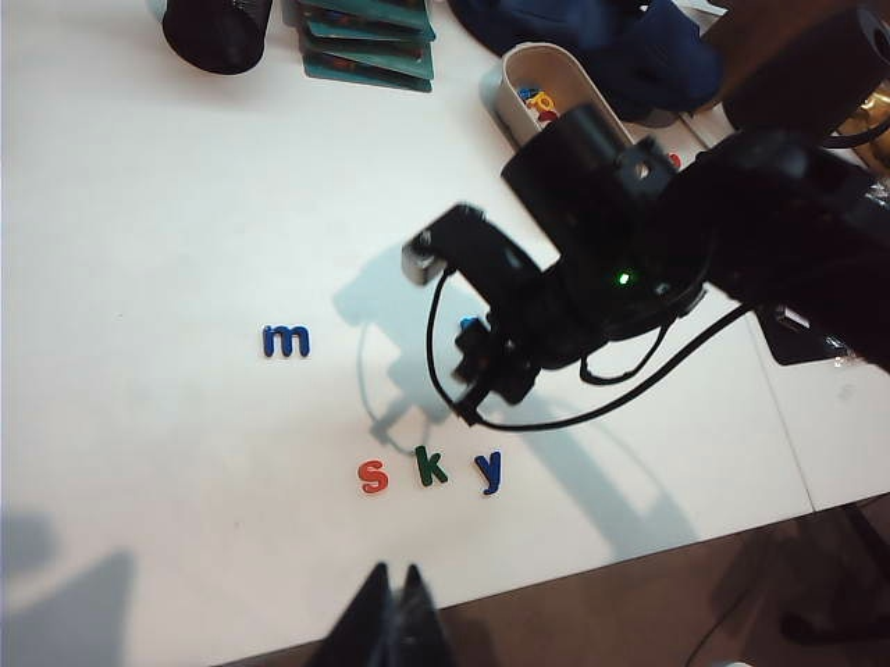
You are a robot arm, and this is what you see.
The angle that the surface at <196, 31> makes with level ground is 60 deg.
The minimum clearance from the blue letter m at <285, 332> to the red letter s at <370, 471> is 94 millimeters.
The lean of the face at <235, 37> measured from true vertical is 31 deg.
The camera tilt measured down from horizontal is 58 deg.
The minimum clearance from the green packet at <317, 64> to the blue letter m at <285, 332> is 257 millimeters.
